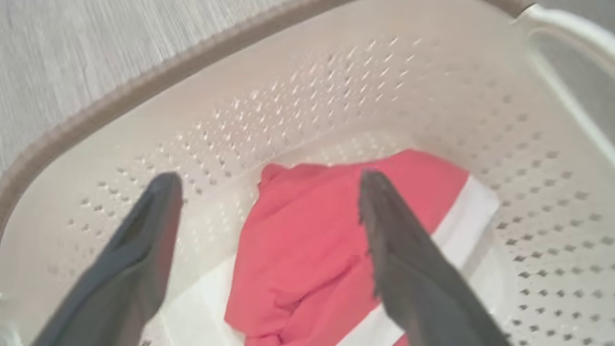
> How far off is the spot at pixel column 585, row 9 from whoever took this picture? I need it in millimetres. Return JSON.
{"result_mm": 401}
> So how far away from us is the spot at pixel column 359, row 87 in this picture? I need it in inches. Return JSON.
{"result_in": 11.1}
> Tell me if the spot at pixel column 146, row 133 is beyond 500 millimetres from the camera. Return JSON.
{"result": false}
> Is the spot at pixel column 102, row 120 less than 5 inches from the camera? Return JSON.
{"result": false}
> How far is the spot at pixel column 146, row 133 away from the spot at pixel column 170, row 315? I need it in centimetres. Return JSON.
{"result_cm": 15.9}
